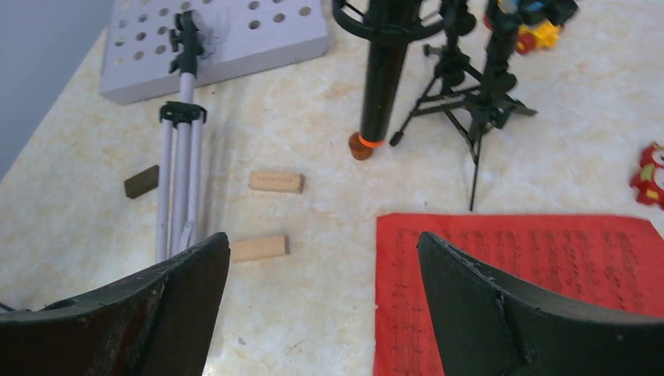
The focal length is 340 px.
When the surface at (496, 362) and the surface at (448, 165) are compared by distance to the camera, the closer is the surface at (496, 362).
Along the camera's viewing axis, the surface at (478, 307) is 3.5 inches out.
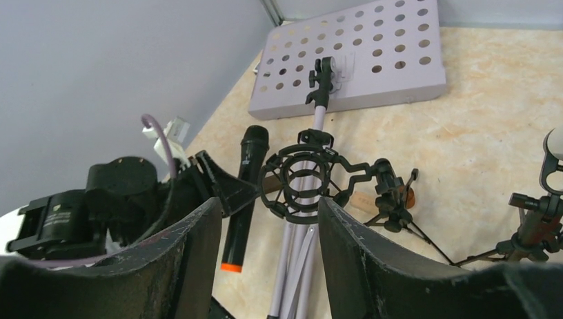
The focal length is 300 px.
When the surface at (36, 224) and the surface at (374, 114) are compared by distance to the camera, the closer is the surface at (36, 224).
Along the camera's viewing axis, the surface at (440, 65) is 20.9 inches out.
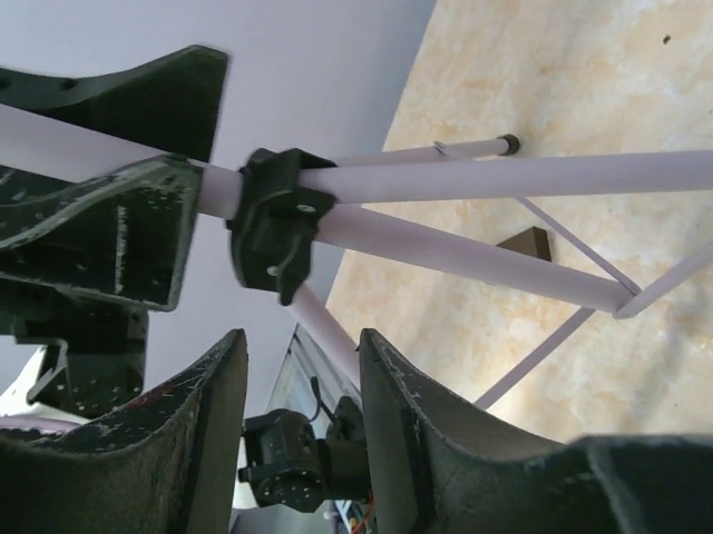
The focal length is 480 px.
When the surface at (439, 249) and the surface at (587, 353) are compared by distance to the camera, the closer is the surface at (439, 249).
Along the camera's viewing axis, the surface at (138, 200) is 6.2 inches out.
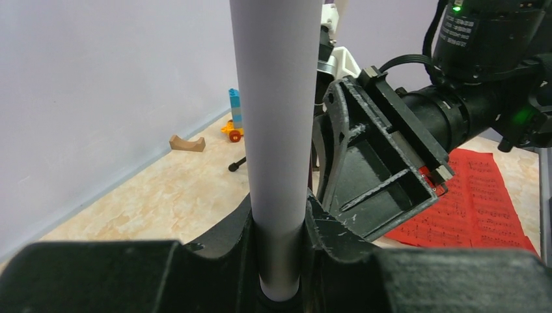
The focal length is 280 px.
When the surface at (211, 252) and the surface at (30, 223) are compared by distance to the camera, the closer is the surface at (211, 252).
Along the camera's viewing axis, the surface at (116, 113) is 21.7 inches out.
